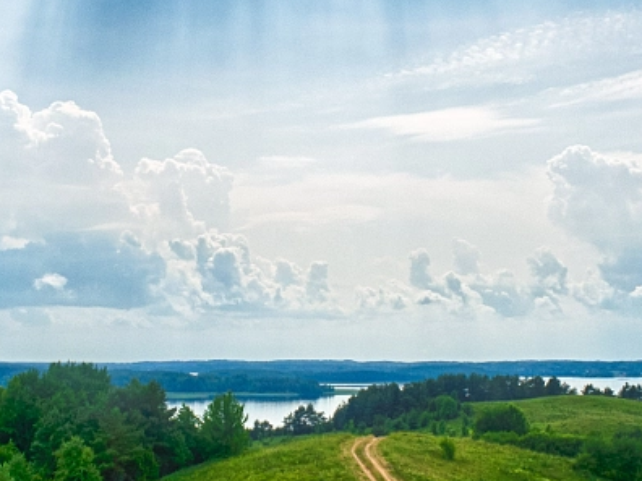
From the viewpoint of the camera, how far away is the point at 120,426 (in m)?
68.1

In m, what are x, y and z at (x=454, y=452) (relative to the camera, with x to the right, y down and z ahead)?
(7.86, 12.71, 62.75)

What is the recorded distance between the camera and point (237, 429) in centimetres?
7577

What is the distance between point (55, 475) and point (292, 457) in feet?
47.5

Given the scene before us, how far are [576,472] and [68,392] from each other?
35248 millimetres

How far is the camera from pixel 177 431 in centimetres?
7358

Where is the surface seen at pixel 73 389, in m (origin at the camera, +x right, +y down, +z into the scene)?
(-18.58, 11.25, 76.09)

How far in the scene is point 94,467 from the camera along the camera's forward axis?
62663 millimetres

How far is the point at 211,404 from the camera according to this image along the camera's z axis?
77209 mm

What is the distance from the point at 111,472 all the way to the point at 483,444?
2461 cm

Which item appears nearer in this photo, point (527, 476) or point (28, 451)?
point (527, 476)

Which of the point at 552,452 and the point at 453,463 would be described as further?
the point at 552,452

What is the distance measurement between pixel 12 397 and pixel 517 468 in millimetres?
36820

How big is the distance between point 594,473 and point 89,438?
106ft

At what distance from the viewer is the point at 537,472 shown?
62.1 meters

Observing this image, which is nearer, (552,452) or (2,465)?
(2,465)

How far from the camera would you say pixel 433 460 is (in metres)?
59.1

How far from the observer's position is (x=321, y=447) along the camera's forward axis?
63.4 meters

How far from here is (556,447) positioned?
3017 inches

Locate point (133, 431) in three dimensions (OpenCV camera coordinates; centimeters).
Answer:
(-1265, 1290, 6871)

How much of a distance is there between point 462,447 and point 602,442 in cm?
1116
